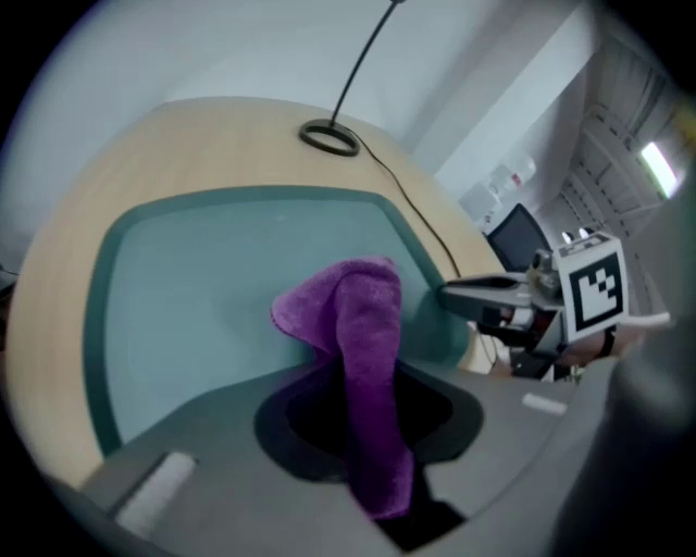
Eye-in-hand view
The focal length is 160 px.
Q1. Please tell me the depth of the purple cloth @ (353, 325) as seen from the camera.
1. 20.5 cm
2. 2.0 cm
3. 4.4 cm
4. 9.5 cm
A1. 4

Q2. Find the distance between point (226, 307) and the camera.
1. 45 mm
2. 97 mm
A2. 2

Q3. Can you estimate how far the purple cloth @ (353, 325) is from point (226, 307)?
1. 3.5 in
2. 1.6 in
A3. 1

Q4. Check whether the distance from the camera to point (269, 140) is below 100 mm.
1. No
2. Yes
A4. 1

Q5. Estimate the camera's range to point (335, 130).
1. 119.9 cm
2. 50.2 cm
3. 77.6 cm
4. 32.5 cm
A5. 4

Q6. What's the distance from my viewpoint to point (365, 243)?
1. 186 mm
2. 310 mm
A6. 1

